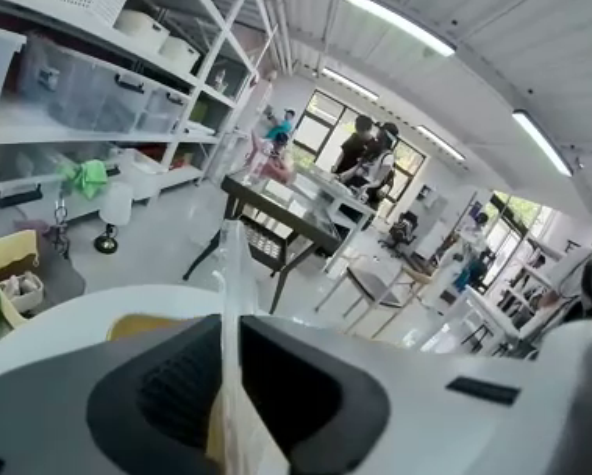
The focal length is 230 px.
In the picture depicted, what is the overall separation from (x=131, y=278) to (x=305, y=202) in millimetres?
1067

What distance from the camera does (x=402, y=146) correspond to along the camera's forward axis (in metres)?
5.397

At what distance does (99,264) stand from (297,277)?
5.170 feet

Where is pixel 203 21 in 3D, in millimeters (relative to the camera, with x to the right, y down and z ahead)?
(-502, -1412, 1063)

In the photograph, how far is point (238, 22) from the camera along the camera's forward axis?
1.783 metres

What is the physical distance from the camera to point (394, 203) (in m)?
5.902

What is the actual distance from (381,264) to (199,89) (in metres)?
3.949

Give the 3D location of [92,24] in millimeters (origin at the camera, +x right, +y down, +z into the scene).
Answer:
(-601, -690, 372)

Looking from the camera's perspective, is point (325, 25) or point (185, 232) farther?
point (325, 25)

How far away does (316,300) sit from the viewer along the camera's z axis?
1.969 metres

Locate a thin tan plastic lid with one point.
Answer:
[230, 274]

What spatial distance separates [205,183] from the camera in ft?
8.712

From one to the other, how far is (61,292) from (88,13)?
1.007m

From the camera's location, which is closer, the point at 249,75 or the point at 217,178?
the point at 249,75

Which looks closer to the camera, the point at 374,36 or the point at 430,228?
the point at 374,36

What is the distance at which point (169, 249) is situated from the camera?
1.326 m

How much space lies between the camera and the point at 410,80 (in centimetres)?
347.3

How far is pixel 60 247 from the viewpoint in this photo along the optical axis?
646 mm
